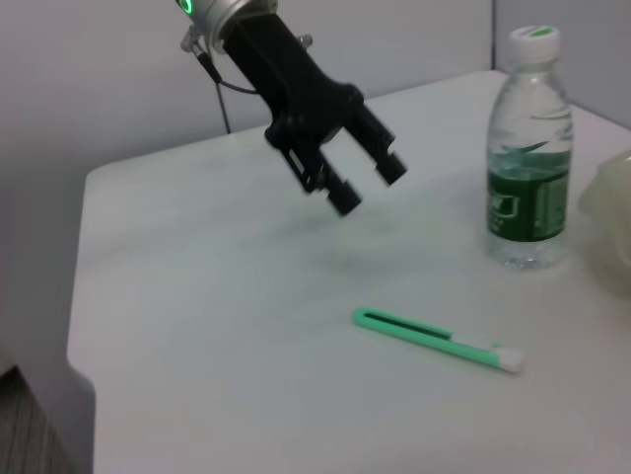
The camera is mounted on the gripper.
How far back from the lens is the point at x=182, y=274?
54.9 centimeters
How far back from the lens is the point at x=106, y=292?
54.2 centimeters
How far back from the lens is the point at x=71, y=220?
84.8 centimeters
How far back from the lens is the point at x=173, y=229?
62.3 centimeters
